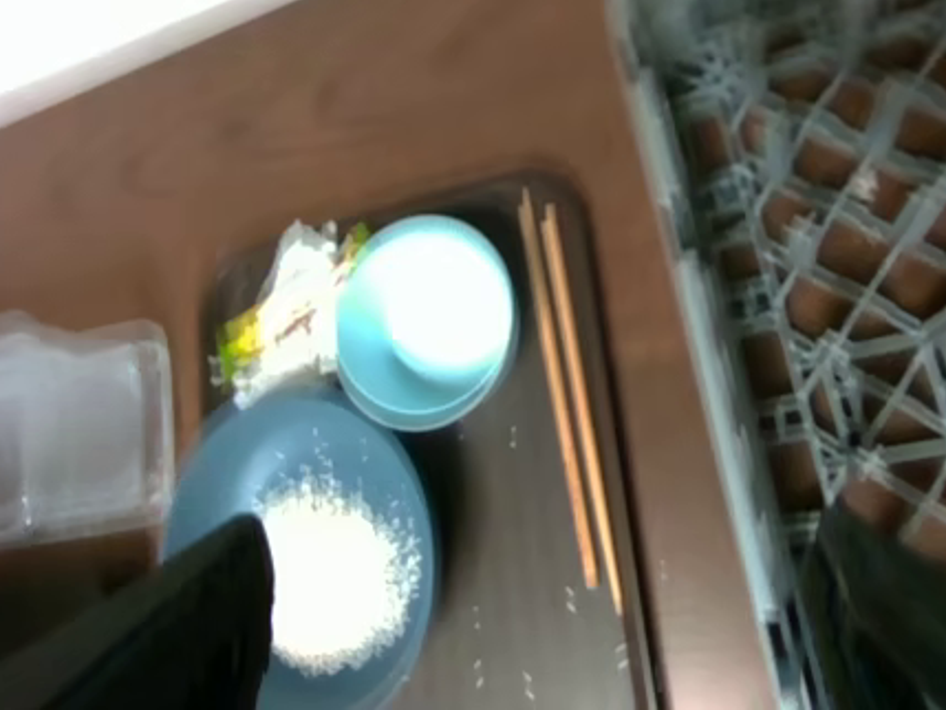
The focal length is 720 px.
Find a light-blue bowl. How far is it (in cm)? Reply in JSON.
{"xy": [409, 400], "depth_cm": 44.4}
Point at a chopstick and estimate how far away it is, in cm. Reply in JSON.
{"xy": [525, 206], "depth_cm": 46.8}
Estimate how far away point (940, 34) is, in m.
0.39
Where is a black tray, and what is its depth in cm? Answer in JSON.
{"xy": [521, 653], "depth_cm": 42.4}
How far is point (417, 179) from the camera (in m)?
0.51
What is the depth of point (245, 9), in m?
0.59
